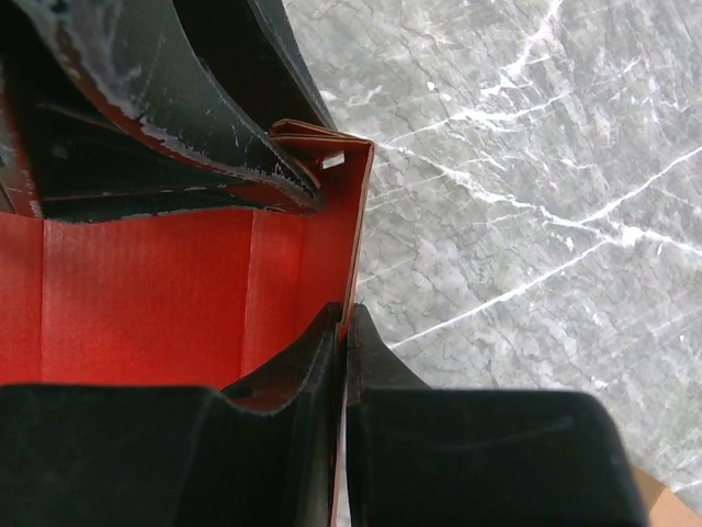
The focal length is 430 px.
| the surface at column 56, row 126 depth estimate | 7.7 cm |
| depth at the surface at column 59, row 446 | 3.1 cm |
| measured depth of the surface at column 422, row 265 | 23.2 cm |
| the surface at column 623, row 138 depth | 27.1 cm |
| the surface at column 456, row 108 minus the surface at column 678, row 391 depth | -10.3 cm |
